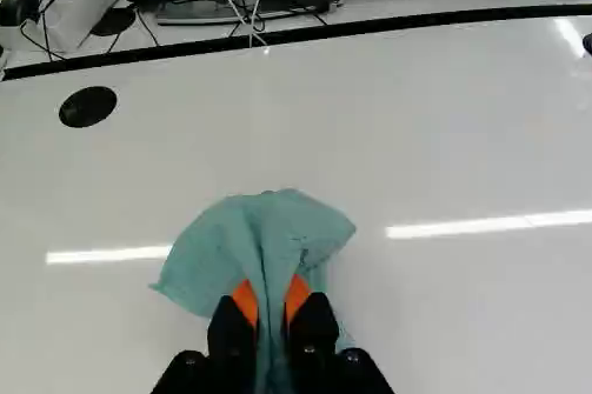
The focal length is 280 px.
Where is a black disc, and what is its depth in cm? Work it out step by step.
Pixel: (90, 106)
Edge pixels: (62, 119), (114, 93)
Span in pixels = √((114 − 62)² + (119 − 93)²) = 58 px
True span ≈ 8.8 cm
Depth = focal length × true span ÷ span in pixels = 280 × 8.8 ÷ 58 = 42.5 cm
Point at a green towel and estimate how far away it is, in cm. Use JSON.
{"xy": [265, 238], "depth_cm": 16.2}
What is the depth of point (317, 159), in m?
0.360
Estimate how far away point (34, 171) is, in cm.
37.2
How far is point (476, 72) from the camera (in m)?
0.410
